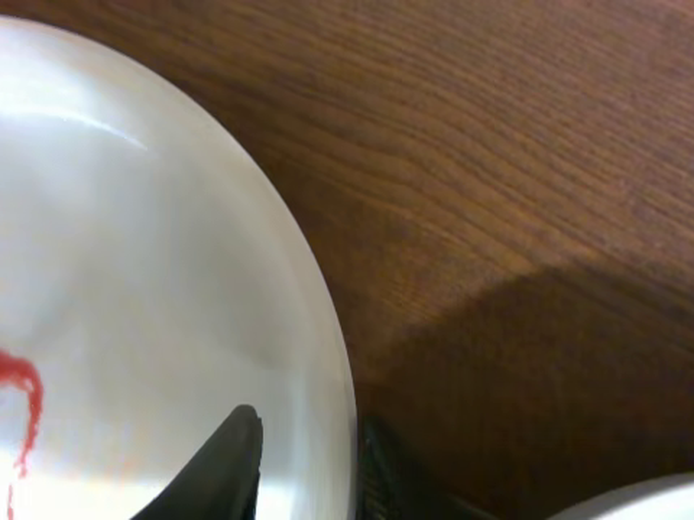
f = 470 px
1. Which of the surface at (171, 449) and the surface at (224, 483) is at the front, depth-wise?
The surface at (224, 483)
2. If I'm looking through this camera, how far away is the surface at (15, 493)? I need it in m.
0.114 m
3. Can you measure the surface at (224, 483) to the surface at (15, 493)? I need it in m.
0.092 m
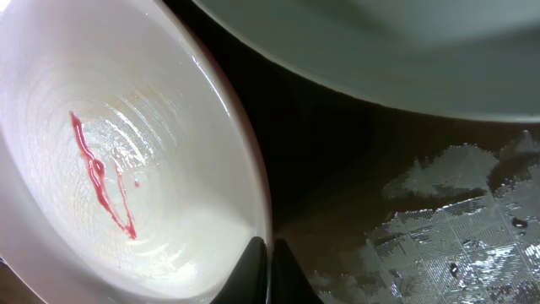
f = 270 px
4. If I'm looking through this camera, how far away is the surface at (275, 232)? I need it in m.
0.110 m
5. Can you measure the surface at (13, 122) to the surface at (15, 190)? I need it in m.
0.041 m
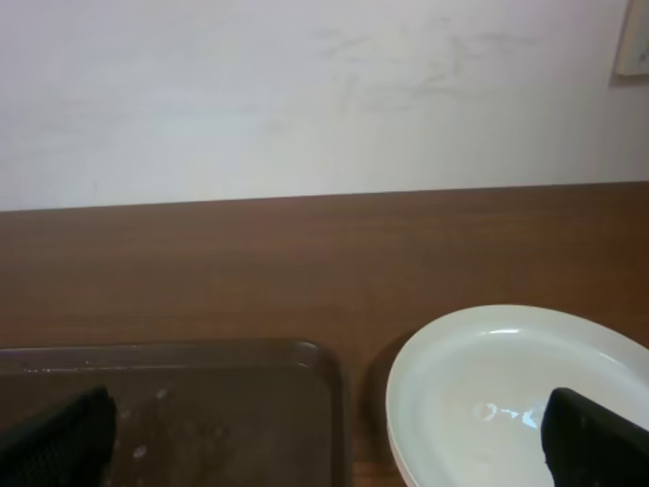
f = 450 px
6. If I'm looking through this camera, how far away is the surface at (642, 153)? I need it in m.
0.605 m
7. Can you measure the surface at (176, 261) to the surface at (642, 153)? I need it in m.
0.625 m
